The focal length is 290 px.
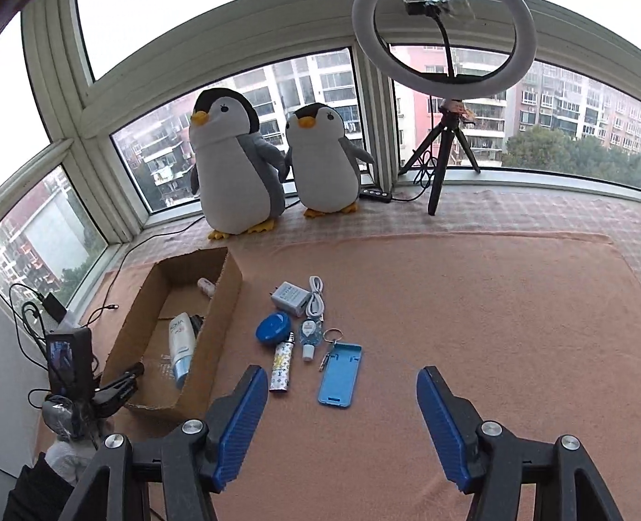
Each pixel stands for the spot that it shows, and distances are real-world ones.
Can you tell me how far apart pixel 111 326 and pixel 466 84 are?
779 millimetres

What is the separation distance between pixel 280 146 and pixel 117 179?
0.48 m

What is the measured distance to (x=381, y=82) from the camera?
1.443 feet

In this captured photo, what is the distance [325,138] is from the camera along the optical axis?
1.530 feet

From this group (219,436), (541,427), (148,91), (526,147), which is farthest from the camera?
(526,147)

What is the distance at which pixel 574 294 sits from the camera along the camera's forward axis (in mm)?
304

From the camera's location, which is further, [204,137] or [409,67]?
[204,137]

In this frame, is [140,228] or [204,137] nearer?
[204,137]

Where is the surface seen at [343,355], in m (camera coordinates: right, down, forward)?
(0.027, 0.111, 0.326)

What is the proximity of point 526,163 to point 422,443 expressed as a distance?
65.8 cm

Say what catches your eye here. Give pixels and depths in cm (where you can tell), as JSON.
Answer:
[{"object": "white cable", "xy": [317, 301]}, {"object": "patterned lighter", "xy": [282, 368], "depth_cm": 32.0}, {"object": "blue round case", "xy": [273, 328], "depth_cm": 35.7}, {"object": "white charger", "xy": [290, 297], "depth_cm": 38.6}, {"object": "small bottle keychain", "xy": [311, 338], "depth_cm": 34.2}, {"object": "cardboard box", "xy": [228, 294], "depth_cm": 40.9}]

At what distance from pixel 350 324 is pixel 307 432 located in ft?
0.49

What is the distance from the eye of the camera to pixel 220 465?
57mm

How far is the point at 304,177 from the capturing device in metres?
0.52

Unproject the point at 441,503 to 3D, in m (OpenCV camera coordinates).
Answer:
(0.110, 0.224, 0.179)

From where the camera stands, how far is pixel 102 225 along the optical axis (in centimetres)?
65.7

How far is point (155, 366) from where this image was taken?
1.203 feet

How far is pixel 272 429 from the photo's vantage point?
10.86 inches
